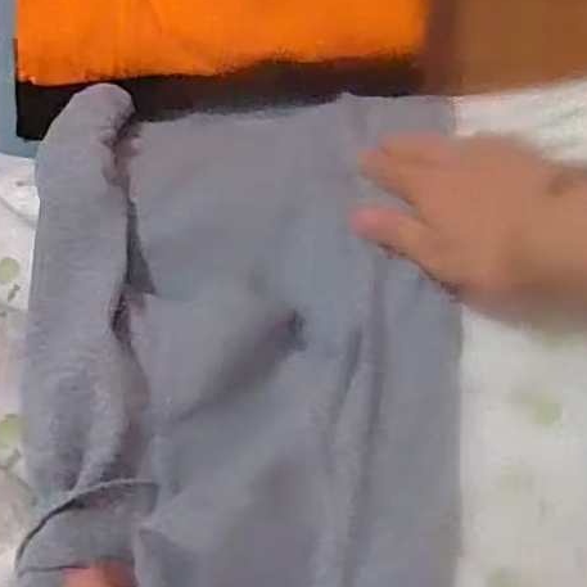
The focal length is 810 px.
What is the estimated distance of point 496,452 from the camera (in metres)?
0.394

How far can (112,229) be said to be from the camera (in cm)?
43.6

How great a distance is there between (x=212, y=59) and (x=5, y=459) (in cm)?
31.6

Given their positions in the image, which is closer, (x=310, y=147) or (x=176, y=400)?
(x=176, y=400)

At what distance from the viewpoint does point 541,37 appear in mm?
668

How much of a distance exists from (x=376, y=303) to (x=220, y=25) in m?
0.255

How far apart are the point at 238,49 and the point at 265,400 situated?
27.8cm

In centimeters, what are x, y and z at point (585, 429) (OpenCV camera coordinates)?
(12.9, 5.9, 37.6)

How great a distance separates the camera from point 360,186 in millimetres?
460

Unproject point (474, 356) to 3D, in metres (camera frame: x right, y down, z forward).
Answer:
(0.088, 0.030, 0.405)

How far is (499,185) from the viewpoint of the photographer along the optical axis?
39.0 centimetres

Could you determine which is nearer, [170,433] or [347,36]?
[170,433]

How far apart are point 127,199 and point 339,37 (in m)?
0.208

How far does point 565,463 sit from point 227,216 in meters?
0.218

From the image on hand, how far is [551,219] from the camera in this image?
0.365 metres

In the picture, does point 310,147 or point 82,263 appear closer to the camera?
point 82,263

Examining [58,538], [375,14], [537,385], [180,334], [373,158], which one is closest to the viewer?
[58,538]

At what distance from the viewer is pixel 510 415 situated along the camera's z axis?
1.290 ft

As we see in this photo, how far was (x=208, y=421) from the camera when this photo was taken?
400 millimetres

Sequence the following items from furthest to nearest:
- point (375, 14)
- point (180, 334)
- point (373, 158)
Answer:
point (375, 14)
point (373, 158)
point (180, 334)

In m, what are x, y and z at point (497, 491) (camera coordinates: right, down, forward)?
(0.093, 0.090, 0.390)

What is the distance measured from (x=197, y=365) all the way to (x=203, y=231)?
8.5cm

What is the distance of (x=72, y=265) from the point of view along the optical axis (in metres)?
0.412
